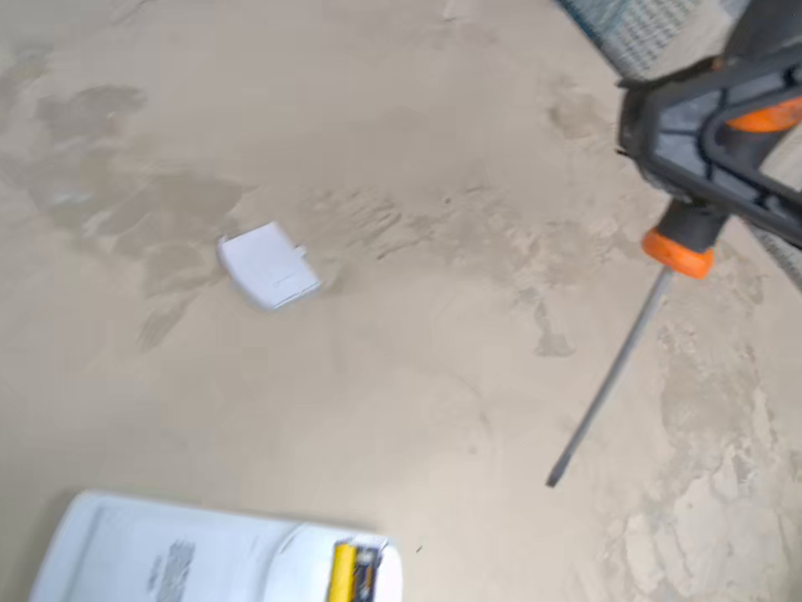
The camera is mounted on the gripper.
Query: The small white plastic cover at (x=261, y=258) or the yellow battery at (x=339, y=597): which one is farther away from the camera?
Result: small white plastic cover
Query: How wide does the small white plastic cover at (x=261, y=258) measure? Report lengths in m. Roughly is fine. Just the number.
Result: 0.04
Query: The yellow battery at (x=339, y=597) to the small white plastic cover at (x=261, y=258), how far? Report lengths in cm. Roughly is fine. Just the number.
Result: 18
